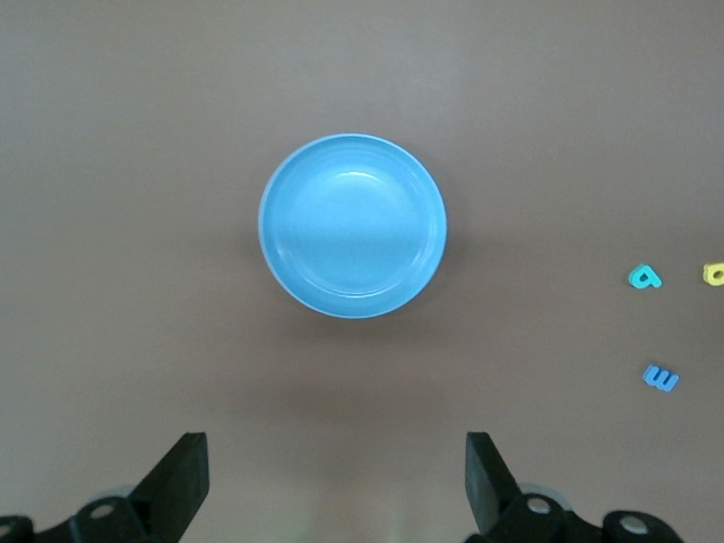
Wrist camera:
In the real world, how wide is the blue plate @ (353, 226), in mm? I'd say 198 mm.
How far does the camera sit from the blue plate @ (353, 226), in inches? Roughly 18.8 in.
